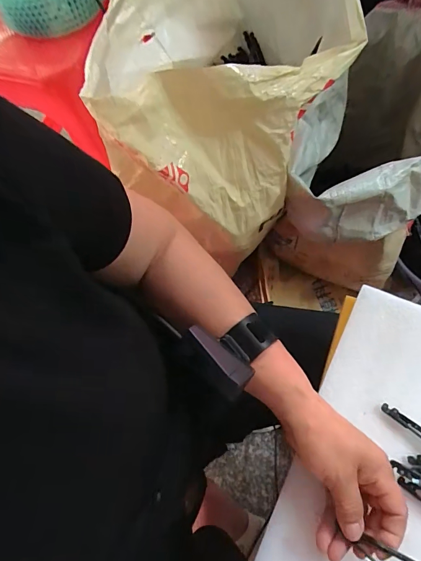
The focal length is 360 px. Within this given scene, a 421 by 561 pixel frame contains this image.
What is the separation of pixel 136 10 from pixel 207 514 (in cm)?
77.9

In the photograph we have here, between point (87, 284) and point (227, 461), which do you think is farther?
point (227, 461)

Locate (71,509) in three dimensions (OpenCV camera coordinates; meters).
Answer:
(-0.136, 0.230, 0.362)

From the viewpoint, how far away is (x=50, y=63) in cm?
70.5

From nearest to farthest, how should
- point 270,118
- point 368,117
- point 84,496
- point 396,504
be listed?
point 396,504, point 84,496, point 270,118, point 368,117

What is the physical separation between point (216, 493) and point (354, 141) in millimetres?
817

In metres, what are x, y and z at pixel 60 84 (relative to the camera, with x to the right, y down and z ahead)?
(-0.267, -0.353, 0.715)

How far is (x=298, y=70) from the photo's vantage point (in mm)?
420

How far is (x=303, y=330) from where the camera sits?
0.52 meters

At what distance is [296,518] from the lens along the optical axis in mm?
321

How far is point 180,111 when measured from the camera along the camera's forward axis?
412 millimetres

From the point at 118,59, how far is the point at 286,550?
0.60 m

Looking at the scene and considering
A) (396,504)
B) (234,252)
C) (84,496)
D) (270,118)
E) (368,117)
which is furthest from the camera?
(368,117)

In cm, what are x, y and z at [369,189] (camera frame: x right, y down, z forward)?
(22.3, -12.5, 48.7)

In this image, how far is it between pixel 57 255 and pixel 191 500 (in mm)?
341

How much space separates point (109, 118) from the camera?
339mm

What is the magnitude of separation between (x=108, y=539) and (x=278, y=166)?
47.0 cm

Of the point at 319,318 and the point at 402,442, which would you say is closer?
the point at 402,442

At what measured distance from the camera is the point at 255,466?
2.581 ft

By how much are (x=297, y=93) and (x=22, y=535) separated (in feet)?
1.75

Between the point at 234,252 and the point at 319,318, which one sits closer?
the point at 319,318

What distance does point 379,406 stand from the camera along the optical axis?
13.42 inches

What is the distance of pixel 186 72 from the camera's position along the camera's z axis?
384 millimetres
